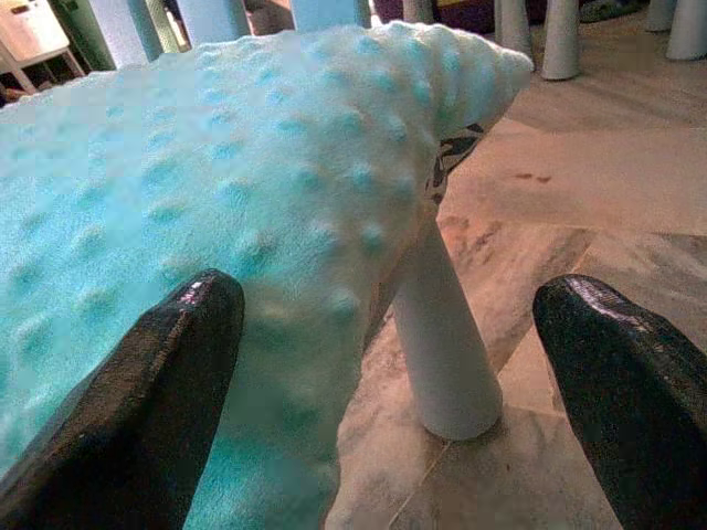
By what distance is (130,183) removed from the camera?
137mm

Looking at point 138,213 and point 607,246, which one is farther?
point 607,246

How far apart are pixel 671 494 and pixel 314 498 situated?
64 mm

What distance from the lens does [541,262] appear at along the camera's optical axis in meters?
0.73

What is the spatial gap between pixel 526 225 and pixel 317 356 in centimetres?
77.9

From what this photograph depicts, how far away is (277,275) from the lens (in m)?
0.11

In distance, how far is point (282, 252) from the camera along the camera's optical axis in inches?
4.61

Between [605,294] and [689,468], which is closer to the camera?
[689,468]

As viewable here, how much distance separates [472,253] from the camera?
80.1 centimetres

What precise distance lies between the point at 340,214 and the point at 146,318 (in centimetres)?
7.0

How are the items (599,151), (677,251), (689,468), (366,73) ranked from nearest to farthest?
1. (689,468)
2. (366,73)
3. (677,251)
4. (599,151)

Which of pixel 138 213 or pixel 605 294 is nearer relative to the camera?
pixel 605 294

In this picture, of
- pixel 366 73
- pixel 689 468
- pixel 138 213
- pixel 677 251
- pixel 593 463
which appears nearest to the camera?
pixel 689 468

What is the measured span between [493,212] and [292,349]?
0.80 meters

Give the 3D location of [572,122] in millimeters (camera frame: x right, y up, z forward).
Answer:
(446, 289, 913)

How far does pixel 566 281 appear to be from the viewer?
0.307ft

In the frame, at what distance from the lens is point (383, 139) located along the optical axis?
16.2cm

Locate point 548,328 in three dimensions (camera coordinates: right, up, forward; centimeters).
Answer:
(4.2, -1.4, 9.8)

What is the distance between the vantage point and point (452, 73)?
21.4cm

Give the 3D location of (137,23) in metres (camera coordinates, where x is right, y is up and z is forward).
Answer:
(-0.162, 0.179, 0.334)

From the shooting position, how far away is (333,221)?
12.9cm

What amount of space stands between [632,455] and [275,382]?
0.07 metres

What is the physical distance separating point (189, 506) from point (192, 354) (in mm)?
24
